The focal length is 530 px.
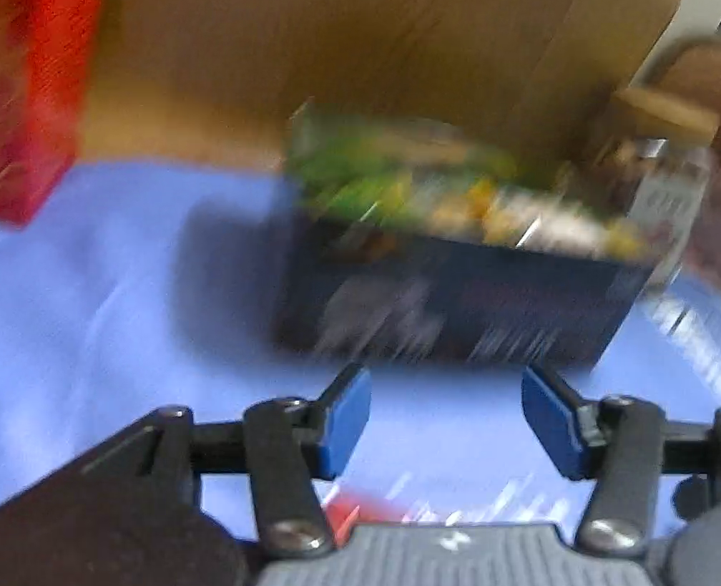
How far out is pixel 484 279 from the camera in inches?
9.58

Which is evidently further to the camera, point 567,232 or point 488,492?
point 567,232

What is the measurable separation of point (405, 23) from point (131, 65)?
19.9 centimetres

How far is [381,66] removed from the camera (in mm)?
361

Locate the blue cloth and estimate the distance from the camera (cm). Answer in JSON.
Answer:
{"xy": [48, 333], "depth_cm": 21.2}

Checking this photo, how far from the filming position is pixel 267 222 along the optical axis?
32.9 centimetres

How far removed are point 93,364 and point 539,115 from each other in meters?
0.366

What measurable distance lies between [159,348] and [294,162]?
0.106 meters

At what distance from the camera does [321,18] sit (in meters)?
0.330

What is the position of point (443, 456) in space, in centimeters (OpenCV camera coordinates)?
(3.5, 7.3, 22.7)

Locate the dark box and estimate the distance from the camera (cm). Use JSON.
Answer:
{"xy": [463, 304], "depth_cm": 25.1}

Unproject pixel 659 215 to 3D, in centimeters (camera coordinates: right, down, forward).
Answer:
(22.2, -5.6, 34.8)

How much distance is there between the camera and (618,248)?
0.260 meters

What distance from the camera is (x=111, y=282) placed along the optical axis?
0.810 ft

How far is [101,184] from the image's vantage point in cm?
31.3

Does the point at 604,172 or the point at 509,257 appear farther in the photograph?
the point at 604,172

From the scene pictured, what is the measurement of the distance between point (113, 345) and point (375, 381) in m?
0.125

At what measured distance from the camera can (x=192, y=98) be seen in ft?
1.174

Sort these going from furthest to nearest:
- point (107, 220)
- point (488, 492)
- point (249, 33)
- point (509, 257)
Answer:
point (249, 33)
point (107, 220)
point (509, 257)
point (488, 492)
